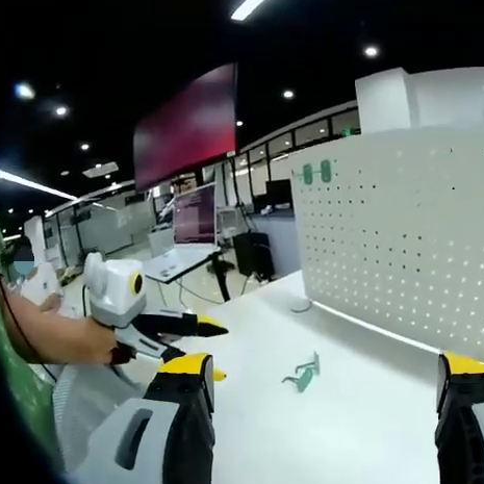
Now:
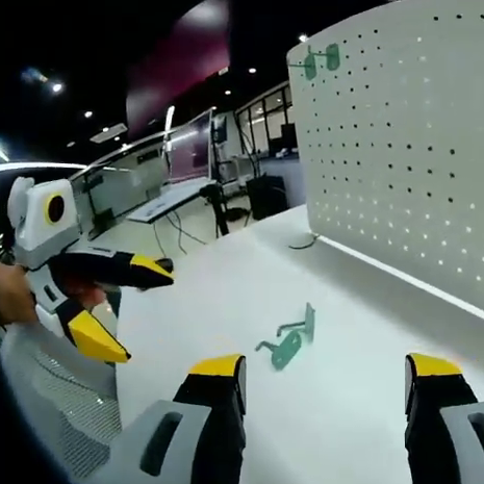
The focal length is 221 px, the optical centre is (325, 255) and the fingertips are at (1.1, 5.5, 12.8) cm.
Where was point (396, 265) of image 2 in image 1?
[378, 325]
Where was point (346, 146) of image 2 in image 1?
[336, 241]
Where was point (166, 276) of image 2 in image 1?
[225, 329]
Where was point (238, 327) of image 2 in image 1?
[262, 364]
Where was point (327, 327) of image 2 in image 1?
[329, 366]
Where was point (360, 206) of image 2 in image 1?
[348, 284]
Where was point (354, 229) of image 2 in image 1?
[343, 299]
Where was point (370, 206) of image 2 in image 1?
[356, 284]
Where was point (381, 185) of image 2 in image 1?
[362, 271]
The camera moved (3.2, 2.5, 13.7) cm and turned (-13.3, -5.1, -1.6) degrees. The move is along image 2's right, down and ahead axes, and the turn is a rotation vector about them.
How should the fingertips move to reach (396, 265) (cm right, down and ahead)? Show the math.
Match in image 1: (378, 325)
Lens distortion: small
Corrected for the turn = (378, 325) rotated by (13.3, 5.1, 1.6) degrees = (395, 274)
Parallax in y = 274 - 265 = 9 px, too small to triangulate
Depth by eye: about 30.0 cm
Right of the camera: about 10.0 cm
Down from the camera: about 1.5 cm
Offset = (right, down, depth) - fingertips = (10.0, 1.5, 30.0) - (1.1, 5.5, 12.8) = (8.9, -4.0, 17.2) cm
Between the fingers? no
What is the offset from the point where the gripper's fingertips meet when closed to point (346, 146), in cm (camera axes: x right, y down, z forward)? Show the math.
Match in image 1: (336, 241)
Lens distortion: too large to triangulate
Depth by eye: about 27.5 cm
Right of the camera: about 2.8 cm
Down from the camera: about -15.0 cm
Offset = (right, down, depth) - fingertips = (2.8, -15.0, 27.5) - (1.1, 5.5, 12.8) = (1.7, -20.5, 14.7) cm
Between the fingers? no
